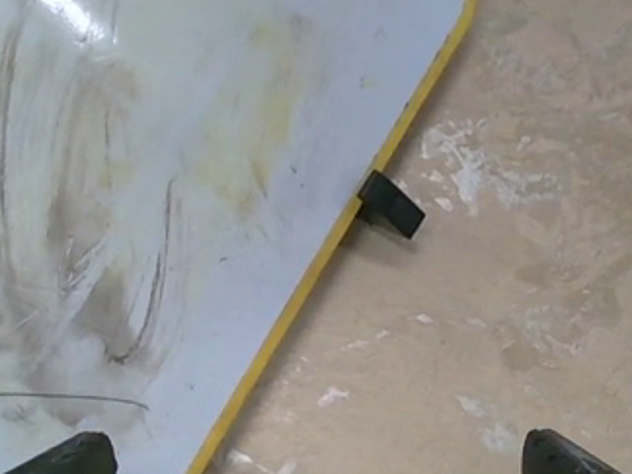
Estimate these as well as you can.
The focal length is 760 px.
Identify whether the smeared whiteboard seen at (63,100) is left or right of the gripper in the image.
left

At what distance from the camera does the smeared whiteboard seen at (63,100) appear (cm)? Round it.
25 centimetres

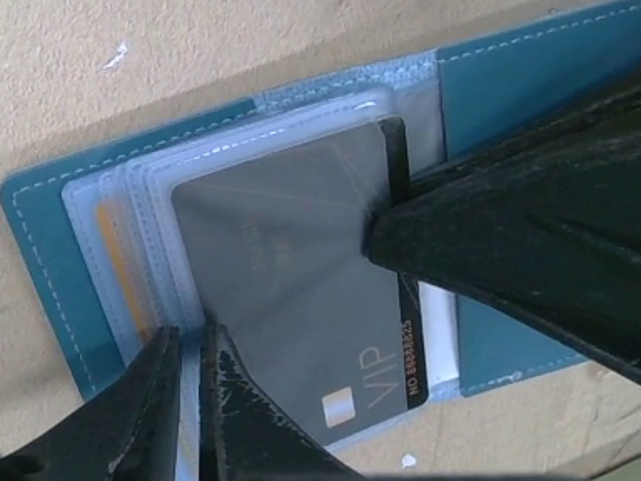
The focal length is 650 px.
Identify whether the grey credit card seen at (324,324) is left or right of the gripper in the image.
right

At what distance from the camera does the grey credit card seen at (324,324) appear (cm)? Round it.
16 centimetres

